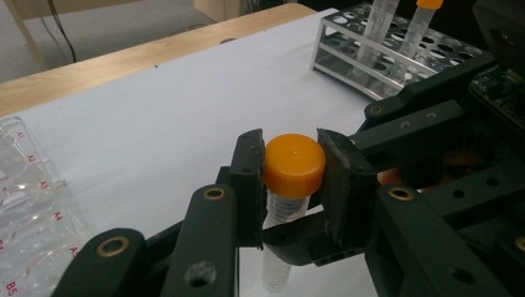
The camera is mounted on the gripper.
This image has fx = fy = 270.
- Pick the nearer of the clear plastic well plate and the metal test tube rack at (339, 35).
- the clear plastic well plate
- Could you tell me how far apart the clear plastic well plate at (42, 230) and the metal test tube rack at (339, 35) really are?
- about 37.8 centimetres
